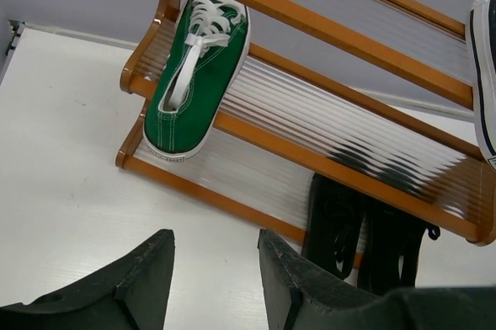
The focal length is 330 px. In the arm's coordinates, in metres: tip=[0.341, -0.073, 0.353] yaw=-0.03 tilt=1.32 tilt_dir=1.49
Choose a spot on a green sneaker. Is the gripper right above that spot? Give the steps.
Green sneaker: at (210, 45)
Spot straight below the gripper: (174, 309)
Offset right in the image ~ 0.008 m
Offset up in the image ~ 0.229 m
Image right, in the arm's axes = (cos(yaw), sin(yaw)) = (cos(-0.03), sin(-0.03)) = (1.000, -0.030)
Image up, in the arm's axes = (-sin(yaw), cos(yaw)) = (0.030, 1.000)
Move = offset right * image right + offset up * image up = 0.008 * (1.000, -0.030) + 0.229 * (0.030, 1.000) = (0.015, 0.229) m
Goal = tip + move = (0.341, -0.073) + (0.015, 0.229) = (0.356, 0.156) m
Length of the move = sqrt(0.015**2 + 0.229**2) = 0.229 m
Lined up (within 0.02 m)? 0.229 >= 0.02, so no
